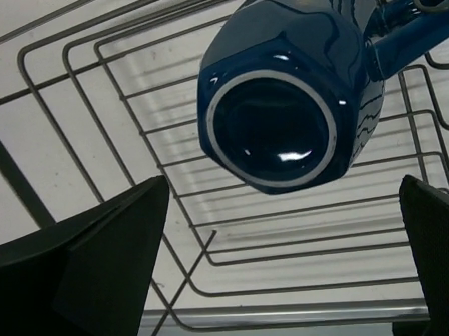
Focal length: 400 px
The arm's lateral step to align the jaws with the dish rack at <77, 73> is 16 cm left.
Measured from the fingertips, the blue cup at <292, 117> is 3 cm away.
Ignoring sideways offset, the dish rack at <77, 73> is ahead of the fingertips along the tool axis by 14 cm.
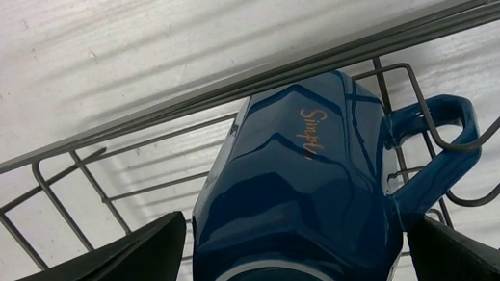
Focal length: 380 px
Measured from the fingertips, the blue mug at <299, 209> is 5 cm away.
